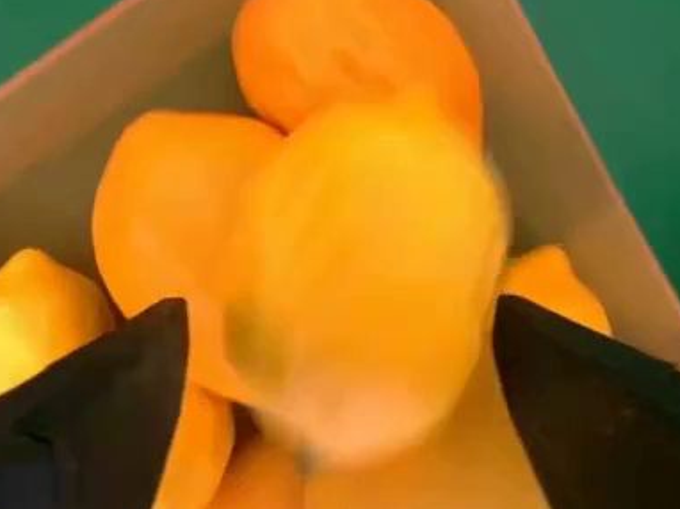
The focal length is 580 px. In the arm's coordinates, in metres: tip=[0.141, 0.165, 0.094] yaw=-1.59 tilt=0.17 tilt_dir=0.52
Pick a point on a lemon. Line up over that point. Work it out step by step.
Lemon: pixel (365, 285)
Where the gripper would land: (348, 312)
Error right in the picture ~ 0.003 m
Error up in the picture ~ 0.006 m
Picture right, in the arm's axes = (cos(yaw), sin(yaw)) = (cos(-1.59), sin(-1.59)) = (-0.019, -1.000)
Picture up, in the arm's axes = (-sin(yaw), cos(yaw)) = (1.000, -0.019)
Move = error right * picture right + error up * picture up = 0.003 * (-0.019, -1.000) + 0.006 * (1.000, -0.019) = (0.006, -0.003) m
New position = tip + move = (0.141, 0.165) + (0.006, -0.003) = (0.147, 0.162) m
Distance to move = sqrt(0.006**2 + (-0.003)**2) = 0.007 m
Already lined up (within 0.02 m)? 0.007 < 0.02, so yes
